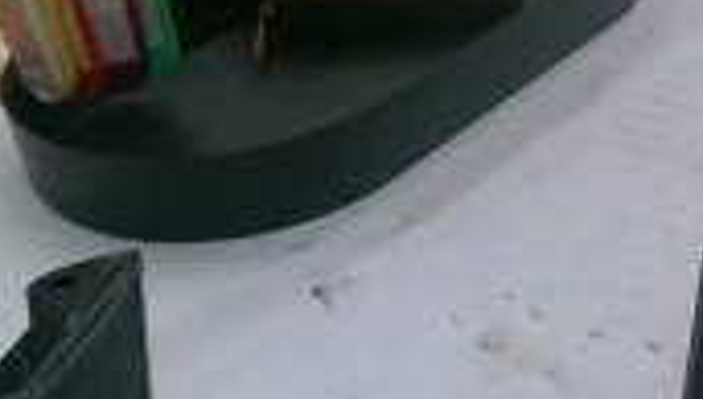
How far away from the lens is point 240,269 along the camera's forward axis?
0.26 metres

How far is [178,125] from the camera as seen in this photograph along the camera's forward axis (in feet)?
1.10

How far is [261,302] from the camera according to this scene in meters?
0.25

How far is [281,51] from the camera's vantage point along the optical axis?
0.38 meters

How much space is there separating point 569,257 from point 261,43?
0.575ft

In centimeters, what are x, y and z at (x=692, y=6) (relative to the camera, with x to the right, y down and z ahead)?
(14.1, -7.9, 38.1)

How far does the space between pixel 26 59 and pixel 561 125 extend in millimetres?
187

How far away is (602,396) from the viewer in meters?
0.21

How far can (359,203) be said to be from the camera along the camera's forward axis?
0.28 meters

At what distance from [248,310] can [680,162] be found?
0.474 feet

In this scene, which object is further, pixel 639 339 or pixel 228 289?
pixel 228 289

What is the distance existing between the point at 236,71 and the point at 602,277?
0.18 meters

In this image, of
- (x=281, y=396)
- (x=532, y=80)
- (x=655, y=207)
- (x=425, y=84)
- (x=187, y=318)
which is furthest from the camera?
(x=532, y=80)

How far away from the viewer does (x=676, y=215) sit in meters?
0.26

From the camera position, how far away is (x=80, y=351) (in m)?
0.09

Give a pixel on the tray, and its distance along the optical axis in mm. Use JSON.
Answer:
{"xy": [376, 121], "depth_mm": 276}

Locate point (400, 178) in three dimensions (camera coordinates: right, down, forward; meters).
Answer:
(0.016, -0.006, 0.294)

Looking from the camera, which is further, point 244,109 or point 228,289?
point 244,109
